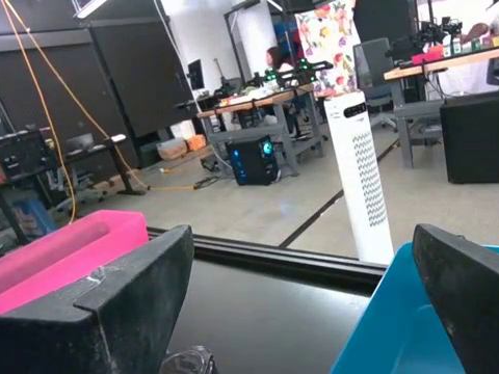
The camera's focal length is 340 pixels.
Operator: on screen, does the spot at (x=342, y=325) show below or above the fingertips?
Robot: below
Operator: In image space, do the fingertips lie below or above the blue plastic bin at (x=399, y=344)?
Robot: above
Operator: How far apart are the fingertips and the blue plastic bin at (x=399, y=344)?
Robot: 0.226 metres
